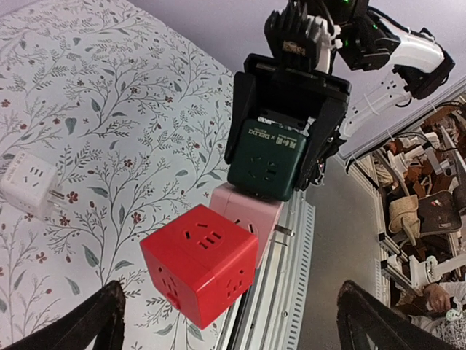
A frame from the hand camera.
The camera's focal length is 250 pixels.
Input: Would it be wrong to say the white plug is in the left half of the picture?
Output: No
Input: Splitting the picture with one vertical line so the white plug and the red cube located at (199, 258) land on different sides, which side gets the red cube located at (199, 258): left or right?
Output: Right
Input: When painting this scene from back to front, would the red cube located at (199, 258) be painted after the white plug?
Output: Yes
